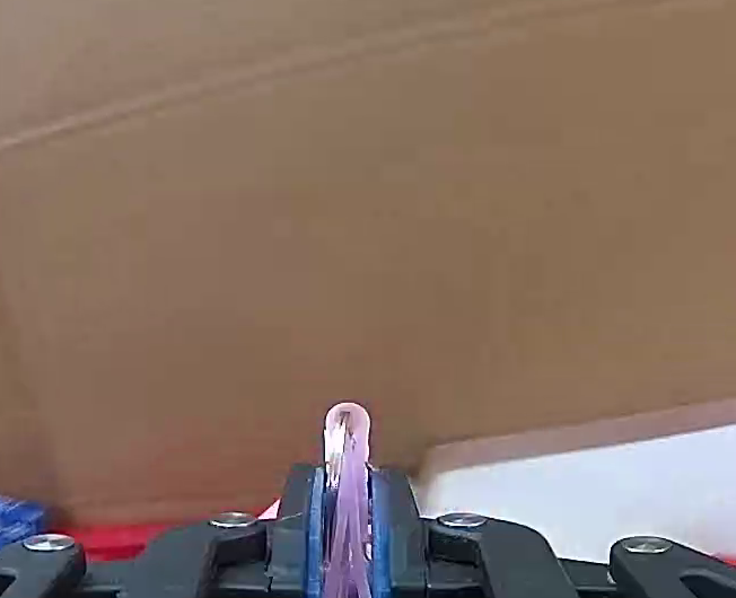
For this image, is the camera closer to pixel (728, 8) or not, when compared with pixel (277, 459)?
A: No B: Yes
B
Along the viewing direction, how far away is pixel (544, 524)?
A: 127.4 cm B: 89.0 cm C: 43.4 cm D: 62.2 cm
C
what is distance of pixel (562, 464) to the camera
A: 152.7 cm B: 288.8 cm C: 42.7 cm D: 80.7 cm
C
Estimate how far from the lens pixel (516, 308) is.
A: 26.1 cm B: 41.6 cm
B
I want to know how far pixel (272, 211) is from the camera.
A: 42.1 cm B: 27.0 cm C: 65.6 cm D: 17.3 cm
A
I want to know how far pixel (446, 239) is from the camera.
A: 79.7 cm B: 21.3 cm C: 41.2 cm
C
